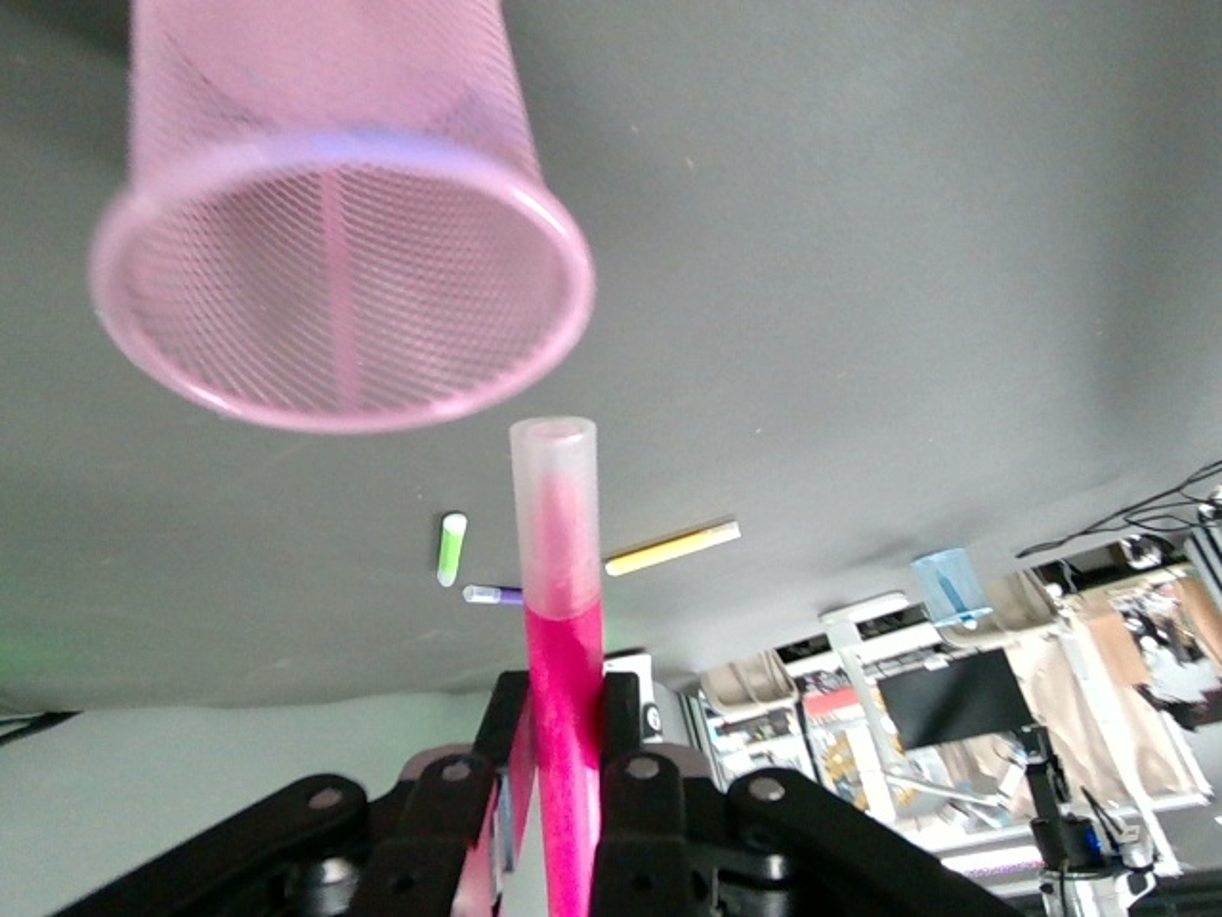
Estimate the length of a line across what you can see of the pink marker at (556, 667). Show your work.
Physical span ≈ 1.4 cm
Endpoints: (529, 669), (599, 666)
Apparent span = √((599 - 529)² + (669 - 666)²) = 70 px
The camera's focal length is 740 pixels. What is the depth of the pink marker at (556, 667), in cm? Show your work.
Distance = focal length × physical span / apparent span = 740 × 1.4 / 70 = 14.8 cm
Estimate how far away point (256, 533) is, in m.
0.461
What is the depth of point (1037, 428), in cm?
64.5
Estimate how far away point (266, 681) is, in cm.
84.9
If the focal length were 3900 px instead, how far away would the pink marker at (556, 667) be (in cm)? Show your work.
Distance = focal length × physical span / apparent span = 3900 × 1.4 / 70 = 78.0 cm
